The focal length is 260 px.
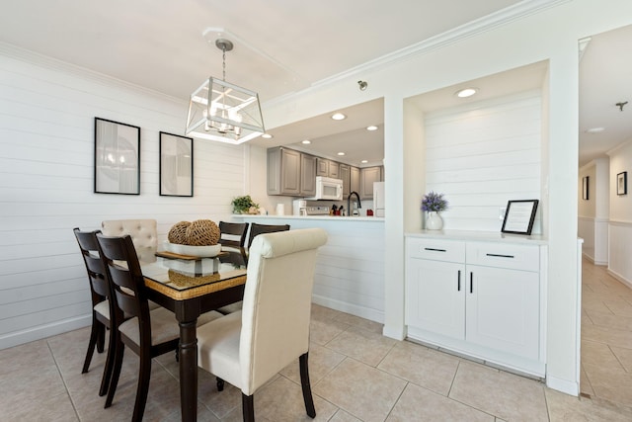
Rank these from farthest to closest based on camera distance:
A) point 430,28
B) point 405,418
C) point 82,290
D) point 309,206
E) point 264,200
point 309,206
point 264,200
point 82,290
point 430,28
point 405,418

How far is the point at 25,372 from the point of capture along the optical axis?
1855 millimetres

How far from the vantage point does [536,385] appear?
1.70 metres

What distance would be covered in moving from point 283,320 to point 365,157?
501 cm

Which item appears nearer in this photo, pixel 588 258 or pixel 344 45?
pixel 344 45

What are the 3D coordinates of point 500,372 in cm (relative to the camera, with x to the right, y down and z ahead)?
(129, 113, 185)

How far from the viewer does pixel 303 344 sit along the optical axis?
1.45m

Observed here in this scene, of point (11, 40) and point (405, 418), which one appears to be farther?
point (11, 40)

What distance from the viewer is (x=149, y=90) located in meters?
2.97

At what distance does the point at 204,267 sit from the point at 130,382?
953 mm

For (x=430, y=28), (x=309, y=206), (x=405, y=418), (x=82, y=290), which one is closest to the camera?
(x=405, y=418)

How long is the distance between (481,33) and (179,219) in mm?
3481

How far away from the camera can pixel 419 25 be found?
194 centimetres

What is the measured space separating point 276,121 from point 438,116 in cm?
183

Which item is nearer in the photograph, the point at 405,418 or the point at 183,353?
the point at 183,353

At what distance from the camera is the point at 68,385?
171 cm

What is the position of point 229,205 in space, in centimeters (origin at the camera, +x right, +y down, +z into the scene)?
(-126, -9, 385)

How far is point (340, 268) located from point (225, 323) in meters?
1.67

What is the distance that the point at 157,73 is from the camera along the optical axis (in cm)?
264

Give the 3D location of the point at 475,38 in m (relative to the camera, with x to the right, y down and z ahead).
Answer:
(1.18, -1.28, 1.95)

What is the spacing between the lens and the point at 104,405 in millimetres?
1527

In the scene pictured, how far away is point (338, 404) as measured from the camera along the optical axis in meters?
1.55

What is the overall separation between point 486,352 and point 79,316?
3.62 m
